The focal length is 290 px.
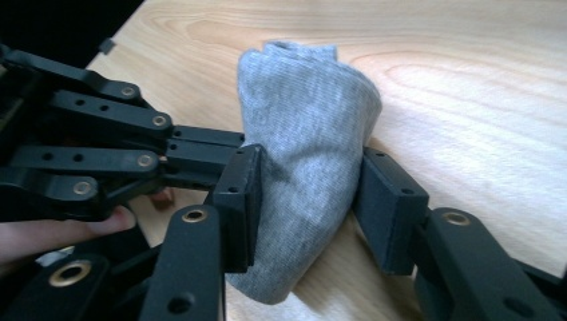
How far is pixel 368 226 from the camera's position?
0.08 meters

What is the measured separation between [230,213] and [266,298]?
3.4cm

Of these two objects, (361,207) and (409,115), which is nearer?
(361,207)

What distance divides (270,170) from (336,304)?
5.0 cm

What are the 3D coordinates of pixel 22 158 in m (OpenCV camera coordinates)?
(-0.093, -0.001, 0.103)

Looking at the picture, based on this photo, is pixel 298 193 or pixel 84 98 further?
pixel 84 98

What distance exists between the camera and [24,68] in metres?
0.12

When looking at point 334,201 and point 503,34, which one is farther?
point 503,34

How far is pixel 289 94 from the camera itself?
8.5 cm

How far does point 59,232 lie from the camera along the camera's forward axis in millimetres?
116

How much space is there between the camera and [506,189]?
0.287ft

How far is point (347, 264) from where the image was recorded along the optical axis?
10.1 cm

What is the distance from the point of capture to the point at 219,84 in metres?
0.20

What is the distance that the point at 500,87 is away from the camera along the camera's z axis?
10.2cm

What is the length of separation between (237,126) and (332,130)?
0.311ft

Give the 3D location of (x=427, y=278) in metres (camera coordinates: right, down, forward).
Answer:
(0.031, 0.026, 0.062)

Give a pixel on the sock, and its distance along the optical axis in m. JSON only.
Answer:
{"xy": [301, 114], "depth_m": 0.085}

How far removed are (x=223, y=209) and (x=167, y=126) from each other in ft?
0.23
